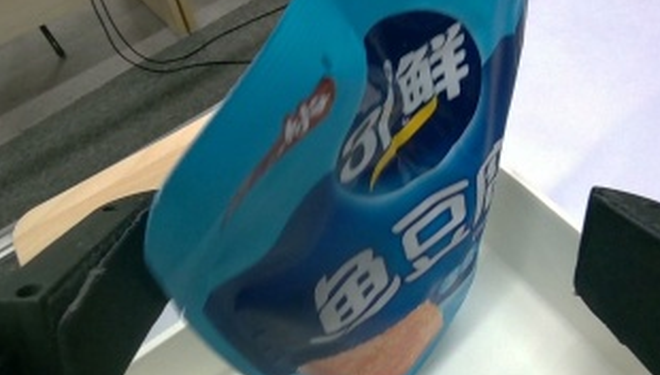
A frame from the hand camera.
Which object, point x=563, y=9 or point x=258, y=118, has more distance to the camera?
(a) point x=258, y=118
(b) point x=563, y=9
(b) point x=563, y=9
Looking at this photo, what's the depth of point x=216, y=322?
(a) 6.6 cm
(b) 25.4 cm
(c) 12.9 cm
(d) 49.9 cm
(c) 12.9 cm
which is deeper point x=416, y=41 or point x=495, y=292
(a) point x=495, y=292
(b) point x=416, y=41
(a) point x=495, y=292
How far from the camera would you say point x=603, y=352 is?
(a) 28.8 cm
(b) 14.0 cm
(a) 28.8 cm
